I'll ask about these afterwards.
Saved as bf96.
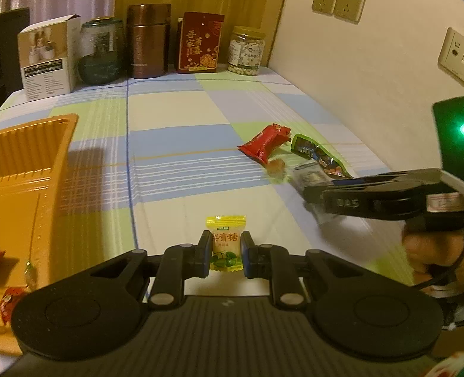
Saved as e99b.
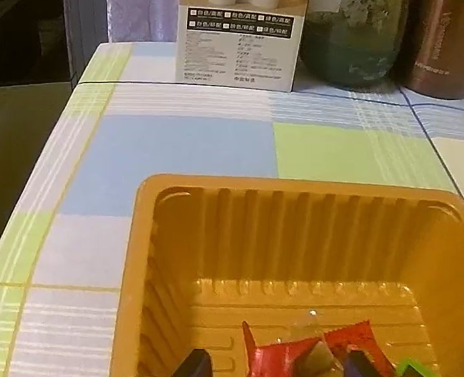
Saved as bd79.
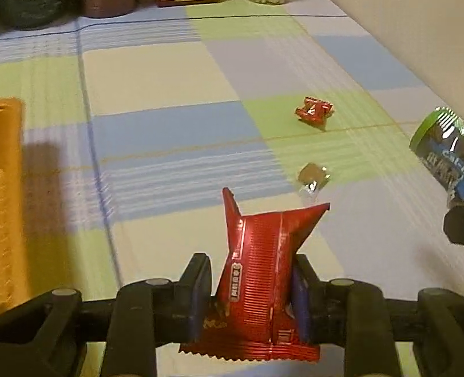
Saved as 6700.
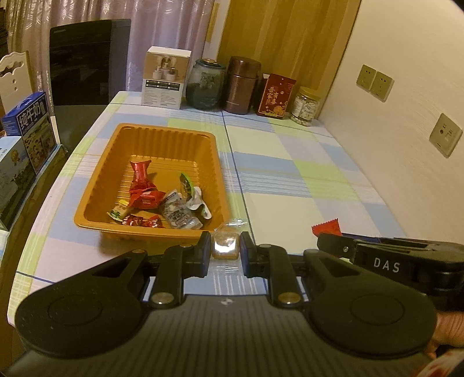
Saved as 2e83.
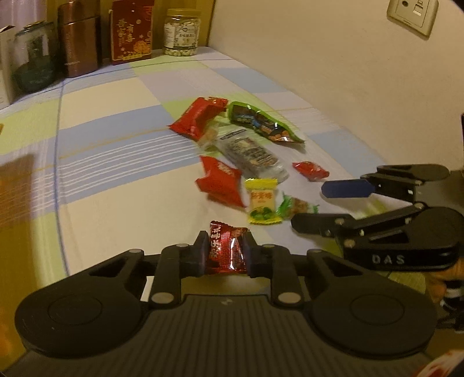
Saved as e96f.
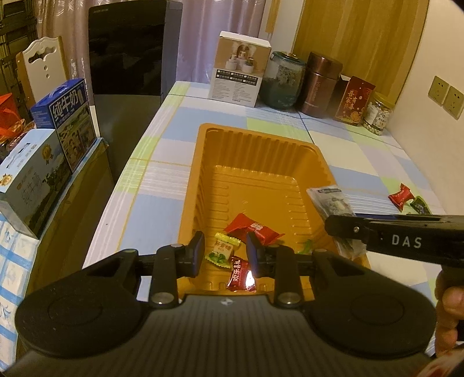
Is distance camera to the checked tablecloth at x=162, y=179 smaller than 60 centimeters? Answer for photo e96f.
yes
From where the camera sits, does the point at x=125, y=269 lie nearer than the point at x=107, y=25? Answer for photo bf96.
yes
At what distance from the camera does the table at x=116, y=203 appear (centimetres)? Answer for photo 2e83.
18.6 centimeters
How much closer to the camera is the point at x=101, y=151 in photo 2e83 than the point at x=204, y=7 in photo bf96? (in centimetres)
23.8 centimeters
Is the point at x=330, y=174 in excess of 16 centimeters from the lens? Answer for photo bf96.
yes
